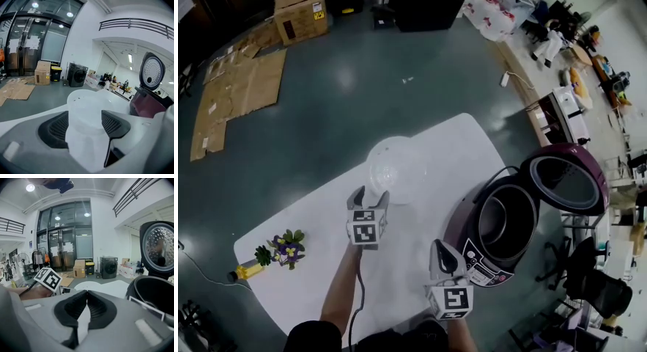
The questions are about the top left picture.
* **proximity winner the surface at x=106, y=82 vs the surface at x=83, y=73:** surface at x=83, y=73
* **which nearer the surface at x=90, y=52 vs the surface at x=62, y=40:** surface at x=62, y=40
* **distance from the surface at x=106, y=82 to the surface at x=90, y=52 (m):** 2.13
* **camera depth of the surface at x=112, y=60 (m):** 4.46
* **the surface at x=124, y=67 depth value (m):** 5.31
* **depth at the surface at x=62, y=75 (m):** 2.24
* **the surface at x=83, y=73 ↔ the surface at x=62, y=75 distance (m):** 1.07
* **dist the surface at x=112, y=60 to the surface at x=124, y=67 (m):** 2.26
